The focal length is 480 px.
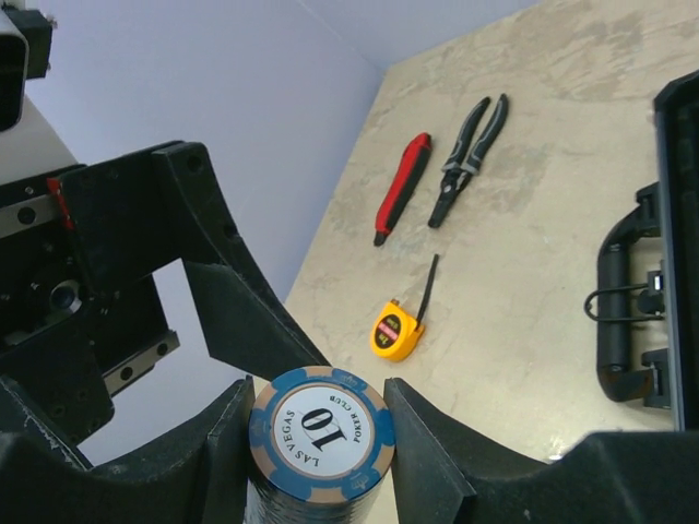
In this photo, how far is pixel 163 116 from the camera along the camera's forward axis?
67.2 cm

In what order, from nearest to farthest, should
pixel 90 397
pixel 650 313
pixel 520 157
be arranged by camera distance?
pixel 90 397, pixel 650 313, pixel 520 157

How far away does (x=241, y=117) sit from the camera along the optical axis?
736 mm

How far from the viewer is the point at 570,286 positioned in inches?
15.92

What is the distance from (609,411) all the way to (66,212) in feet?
1.173

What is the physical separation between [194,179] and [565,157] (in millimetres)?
391

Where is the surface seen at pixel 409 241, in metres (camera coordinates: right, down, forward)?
(0.073, -0.025, 0.596)

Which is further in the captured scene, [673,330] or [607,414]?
[607,414]

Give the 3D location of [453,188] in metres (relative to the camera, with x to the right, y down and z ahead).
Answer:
(0.120, -0.086, 0.559)

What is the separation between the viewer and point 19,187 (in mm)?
163

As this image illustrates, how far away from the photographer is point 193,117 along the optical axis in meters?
0.695

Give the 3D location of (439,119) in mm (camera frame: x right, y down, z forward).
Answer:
(123, -196, 660)

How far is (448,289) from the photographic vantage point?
51.1 centimetres

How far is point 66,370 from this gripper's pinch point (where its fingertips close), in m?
0.100

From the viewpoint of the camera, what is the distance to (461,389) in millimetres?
443

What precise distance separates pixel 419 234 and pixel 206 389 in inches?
16.52

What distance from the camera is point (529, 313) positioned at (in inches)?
16.67

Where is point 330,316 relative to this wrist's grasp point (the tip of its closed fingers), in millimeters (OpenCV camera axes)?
(-18, 37, 512)

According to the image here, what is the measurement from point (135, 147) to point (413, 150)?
0.386 m

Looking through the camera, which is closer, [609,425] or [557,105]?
[609,425]

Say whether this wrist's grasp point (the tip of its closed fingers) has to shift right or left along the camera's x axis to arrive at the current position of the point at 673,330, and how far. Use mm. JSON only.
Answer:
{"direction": "right", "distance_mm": 199}

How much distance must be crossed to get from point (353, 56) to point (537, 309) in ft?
1.977

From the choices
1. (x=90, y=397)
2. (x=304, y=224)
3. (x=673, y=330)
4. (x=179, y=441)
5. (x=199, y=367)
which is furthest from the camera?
(x=304, y=224)

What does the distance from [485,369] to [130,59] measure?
1.990 feet

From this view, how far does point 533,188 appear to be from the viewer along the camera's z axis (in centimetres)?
48.1

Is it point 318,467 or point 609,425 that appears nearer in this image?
point 318,467

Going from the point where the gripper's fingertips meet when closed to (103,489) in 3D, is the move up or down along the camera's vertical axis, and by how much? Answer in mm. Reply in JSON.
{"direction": "up", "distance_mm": 17}
